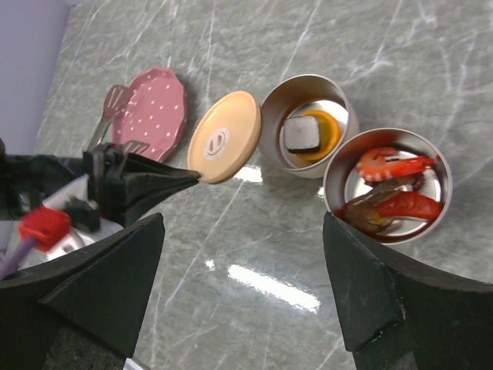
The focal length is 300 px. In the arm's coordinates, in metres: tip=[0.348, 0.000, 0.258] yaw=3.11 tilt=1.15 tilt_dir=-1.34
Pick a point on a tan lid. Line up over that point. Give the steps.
Tan lid: at (225, 138)
Where the gripper would land: (356, 235)
Error right in the image ≈ -0.118 m
Error up in the image ≈ 0.111 m
Image right, in the arm's axes = (cos(yaw), sin(yaw)) = (cos(3.11), sin(3.11)) = (-1.000, 0.032)
Image up, in the arm's axes = (-sin(yaw), cos(yaw)) = (-0.032, -1.000)
Move = error right × image right + error up × image up = -0.118 × (-1.000, 0.032) + 0.111 × (-0.032, -1.000) = (0.114, -0.115) m
Goal = tip + move = (0.348, 0.000) + (0.114, -0.115) = (0.462, -0.115) m
Distance to move = √(0.114² + (-0.115)²) = 0.162 m
Lined up before moving (within 0.02 m)? 0.162 ≥ 0.02, so no
